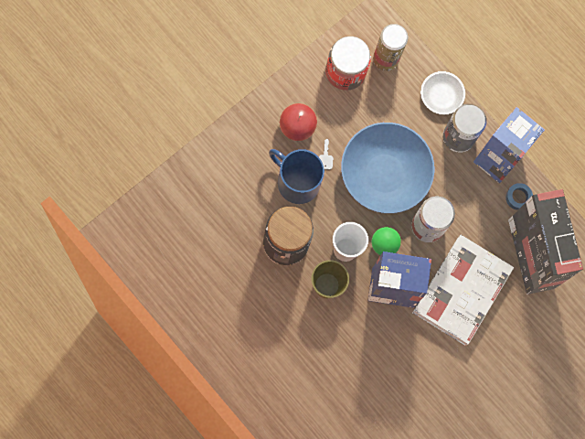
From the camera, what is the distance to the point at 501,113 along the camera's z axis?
147.84 inches

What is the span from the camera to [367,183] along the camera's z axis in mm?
2728

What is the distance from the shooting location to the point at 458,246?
268.6cm

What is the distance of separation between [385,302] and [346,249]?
0.13 meters

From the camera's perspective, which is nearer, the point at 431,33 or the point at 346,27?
the point at 346,27

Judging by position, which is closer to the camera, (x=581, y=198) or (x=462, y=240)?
(x=462, y=240)

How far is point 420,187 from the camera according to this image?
2707 mm

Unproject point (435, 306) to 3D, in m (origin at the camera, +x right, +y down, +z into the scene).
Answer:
(0.274, 0.167, 2.658)

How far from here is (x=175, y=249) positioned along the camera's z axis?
8.799ft

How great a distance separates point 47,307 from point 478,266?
134.0cm

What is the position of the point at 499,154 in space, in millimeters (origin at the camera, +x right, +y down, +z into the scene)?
(391, -123, 2617)

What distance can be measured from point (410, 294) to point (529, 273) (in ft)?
0.86

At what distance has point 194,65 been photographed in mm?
3734

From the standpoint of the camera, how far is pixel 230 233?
2.69 m

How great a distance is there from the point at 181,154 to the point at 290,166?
0.706ft

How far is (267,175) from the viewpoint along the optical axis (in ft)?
8.94

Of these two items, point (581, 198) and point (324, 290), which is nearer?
point (324, 290)
